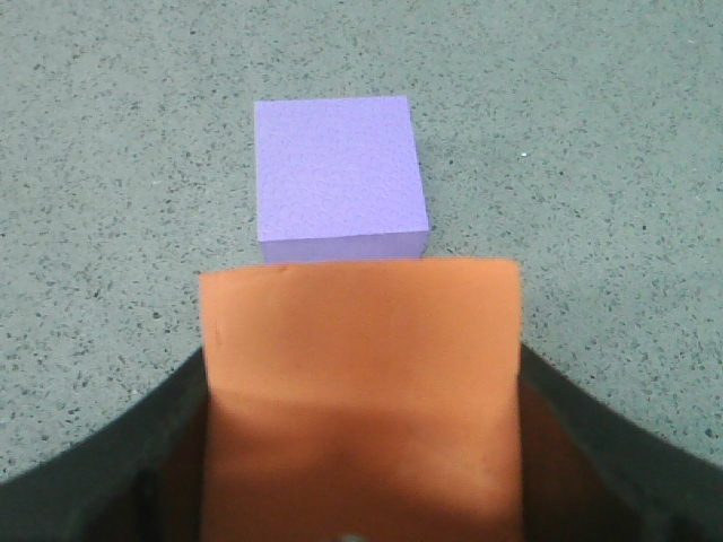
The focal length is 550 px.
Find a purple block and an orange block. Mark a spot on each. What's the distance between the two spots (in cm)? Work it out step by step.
Purple block: pixel (340, 194), depth ≈ 19.8 cm
Orange block: pixel (363, 377), depth ≈ 9.4 cm
Offset in the image plane ≈ 4.1 cm
Depth offset = 19.8 − 9.4 = 10.4 cm
Total distance = √(offset in the image plane² + depth offset²) = √(4.1² + 10.4²) = 11.2 cm
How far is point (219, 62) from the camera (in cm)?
30.0
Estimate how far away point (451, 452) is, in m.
0.093
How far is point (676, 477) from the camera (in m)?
0.068
